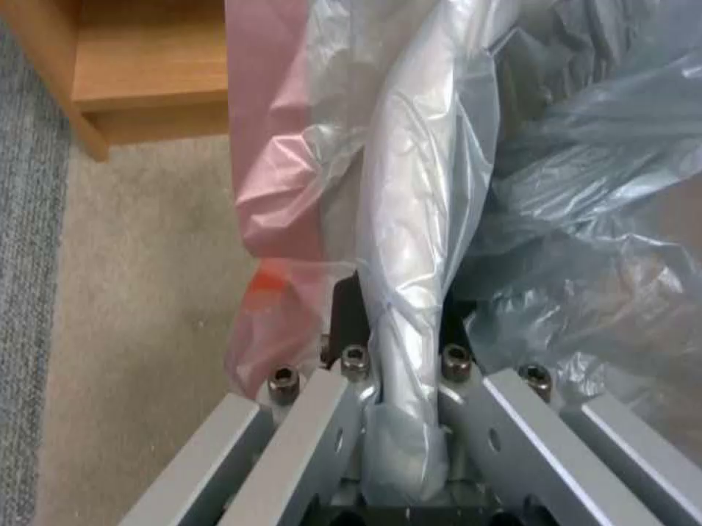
Hey, which is nearer the camera, pixel (51, 412) or pixel (192, 112)?
Answer:
Pixel (51, 412)
How far does the camera sit from pixel (303, 156)?
Answer:
16.3 cm
Which sits closer to the camera, pixel (165, 130) or pixel (164, 452), in this frame?
Answer:
Pixel (164, 452)
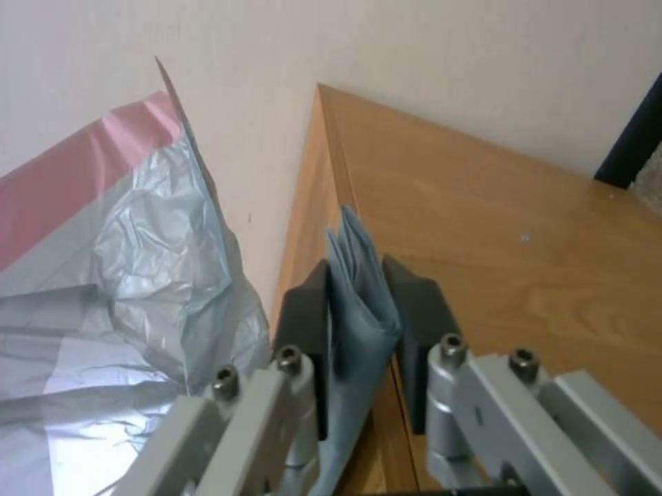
How far does the camera sit from the garbage bag at pixel (138, 275)?
Answer:
17.5 cm
Which sits closer to the camera, pixel (462, 169) or pixel (36, 243), in this frame?
Answer:
Pixel (36, 243)
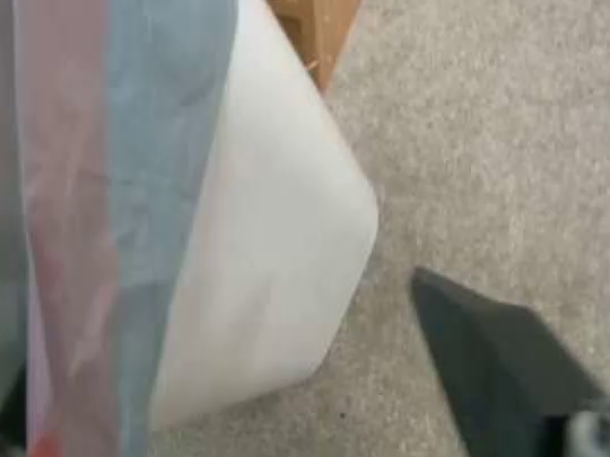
How far does the camera sit from pixel (378, 325)?
Answer:
39.0 cm
Which sits closer to the camera, pixel (376, 59) or pixel (477, 203), in this frame?
Answer:
Pixel (477, 203)
